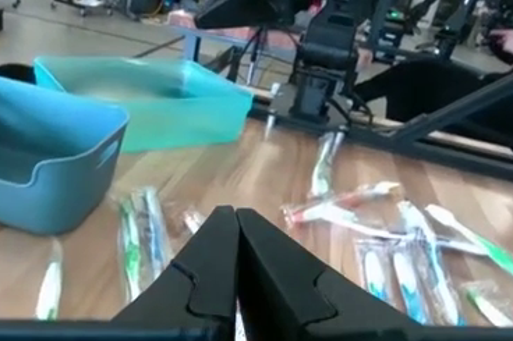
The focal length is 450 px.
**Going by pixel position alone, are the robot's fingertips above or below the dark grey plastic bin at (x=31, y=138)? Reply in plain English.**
In the photo, the robot's fingertips are below the dark grey plastic bin at (x=31, y=138).

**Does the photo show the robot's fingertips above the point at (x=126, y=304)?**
Yes.

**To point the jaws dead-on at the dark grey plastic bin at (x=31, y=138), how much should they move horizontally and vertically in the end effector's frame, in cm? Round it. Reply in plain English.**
In the gripper's frame, pointing the fingers straight at the dark grey plastic bin at (x=31, y=138) calls for a shift of 18 cm left and 9 cm down.

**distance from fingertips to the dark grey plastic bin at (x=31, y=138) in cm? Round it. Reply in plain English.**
From the end effector fingertips to the dark grey plastic bin at (x=31, y=138) it is 42 cm.

